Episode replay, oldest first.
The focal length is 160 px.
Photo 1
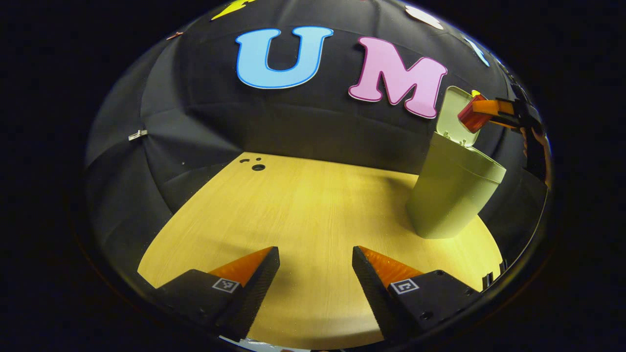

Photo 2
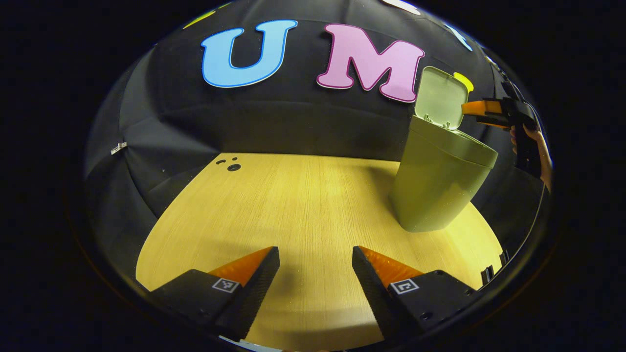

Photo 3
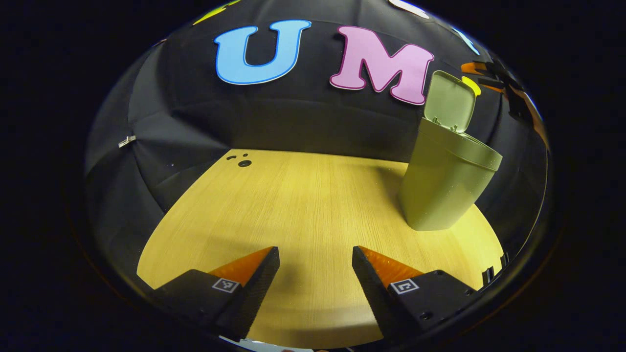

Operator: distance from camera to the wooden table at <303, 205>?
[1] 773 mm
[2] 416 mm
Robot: [2]
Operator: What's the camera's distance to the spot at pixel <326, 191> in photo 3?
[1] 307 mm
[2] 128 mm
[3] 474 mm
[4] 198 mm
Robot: [3]
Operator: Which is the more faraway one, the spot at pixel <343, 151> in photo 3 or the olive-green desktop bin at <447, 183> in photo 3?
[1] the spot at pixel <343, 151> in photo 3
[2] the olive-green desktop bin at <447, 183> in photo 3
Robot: [1]
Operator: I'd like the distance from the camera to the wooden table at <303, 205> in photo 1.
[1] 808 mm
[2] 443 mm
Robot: [2]
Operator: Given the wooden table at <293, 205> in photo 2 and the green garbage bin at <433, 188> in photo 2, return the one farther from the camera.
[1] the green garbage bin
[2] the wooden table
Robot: [2]
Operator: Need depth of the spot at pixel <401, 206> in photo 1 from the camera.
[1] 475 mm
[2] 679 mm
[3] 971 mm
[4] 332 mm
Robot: [1]
